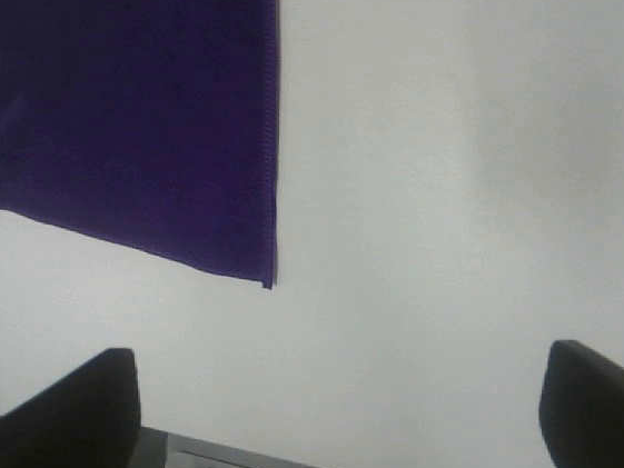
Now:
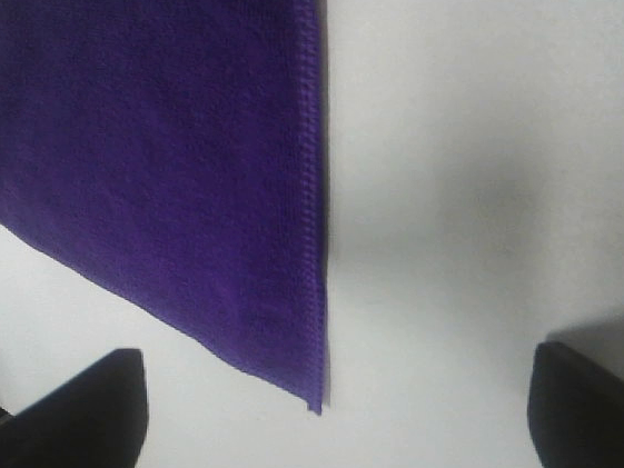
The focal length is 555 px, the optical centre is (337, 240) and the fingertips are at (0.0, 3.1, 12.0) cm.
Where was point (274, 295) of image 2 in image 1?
[242, 209]
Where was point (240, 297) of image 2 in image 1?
[221, 216]
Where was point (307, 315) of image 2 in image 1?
[263, 220]
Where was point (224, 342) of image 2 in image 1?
[205, 257]
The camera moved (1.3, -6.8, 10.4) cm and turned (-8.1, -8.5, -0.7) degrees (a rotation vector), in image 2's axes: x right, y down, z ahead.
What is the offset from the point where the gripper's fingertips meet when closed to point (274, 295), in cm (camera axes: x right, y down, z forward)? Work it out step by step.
Match in image 1: (242, 209)
Lens distortion: small
Without the rotation = (242, 209) rotated by (8.1, 8.5, 0.7) degrees = (325, 129)
Parallax in y = 129 − 295 = -166 px
Pixels from centre = 129 − 240 = -111 px
Depth = (focal length × move down − pixels from centre × move ahead) / parallax = (555 × (-6.8) − (-111) × 10.4) / (-166) = (-3774 − (-1154.4)) / (-166) = -2619.6 / (-166) = 15.8 cm
Right of the camera = (x − centre x) × depth / focal length = (274 − 337) × 15.8 / 555 = -1.8 cm
Down from the camera = (y − centre y) × depth / focal length = (295 − 240) × 15.8 / 555 = 1.6 cm
Offset = (right, down, depth) − fingertips = (-1.8, 1.6, 15.8) − (0.0, 3.1, 12.0) = (-1.8, -1.5, 3.8) cm
Would the fingertips close on that exact spot? no
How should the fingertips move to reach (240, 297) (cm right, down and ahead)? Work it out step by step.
Match in image 1: (221, 216)
Lens distortion: small
Without the rotation = (221, 216) rotated by (8.1, 8.5, 0.7) degrees = (305, 137)
Parallax in y = 137 − 297 = -160 px
Pixels from centre = 137 − 240 = -103 px
Depth = (focal length × move down − pixels from centre × move ahead) / parallax = (555 × (-6.8) − (-103) × 10.4) / (-160) = (-3774 − (-1071.2)) / (-160) = -2702.8 / (-160) = 16.9 cm
Right of the camera = (x − centre x) × depth / focal length = (240 − 337) × 16.9 / 555 = -3.0 cm
Down from the camera = (y − centre y) × depth / focal length = (297 − 240) × 16.9 / 555 = 1.7 cm
Offset = (right, down, depth) − fingertips = (-3.0, 1.7, 16.9) − (0.0, 3.1, 12.0) = (-3.0, -1.4, 4.9) cm
Would the fingertips close on that exact spot? no
